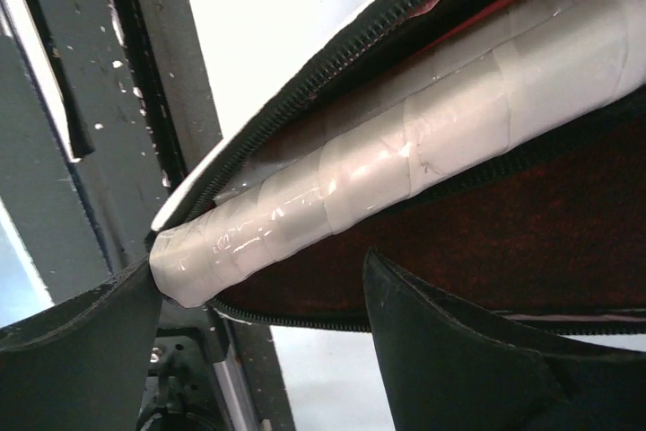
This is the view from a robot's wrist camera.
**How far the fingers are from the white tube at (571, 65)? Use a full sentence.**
The white tube at (571, 65) lies roughly 108 millimeters from the fingertips.

